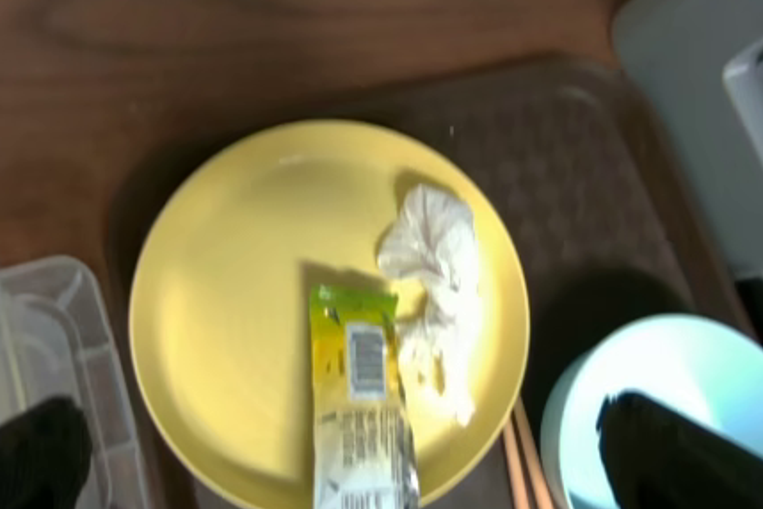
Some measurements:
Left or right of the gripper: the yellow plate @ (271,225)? Left
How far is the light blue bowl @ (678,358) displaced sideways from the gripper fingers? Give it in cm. Right 16.1 centimeters
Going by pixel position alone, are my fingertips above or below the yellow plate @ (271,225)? Below
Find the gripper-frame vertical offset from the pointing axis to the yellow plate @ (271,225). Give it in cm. Down 5.8 centimeters
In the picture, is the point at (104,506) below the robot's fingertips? Yes
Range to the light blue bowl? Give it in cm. 27.2 centimeters
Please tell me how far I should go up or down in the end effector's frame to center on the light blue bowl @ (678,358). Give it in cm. Down 10.6 centimeters
